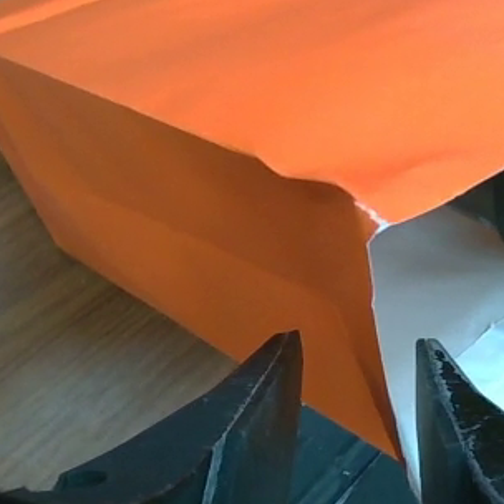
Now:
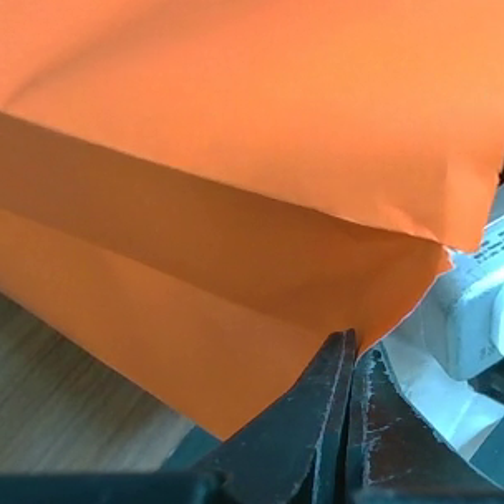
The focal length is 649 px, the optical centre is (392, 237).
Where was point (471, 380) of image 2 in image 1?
moved
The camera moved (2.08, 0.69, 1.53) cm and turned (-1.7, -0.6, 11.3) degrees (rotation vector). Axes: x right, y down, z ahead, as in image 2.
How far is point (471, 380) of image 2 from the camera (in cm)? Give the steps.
Match in image 1: it moved, so can't triangulate
Estimated depth: about 16.5 cm
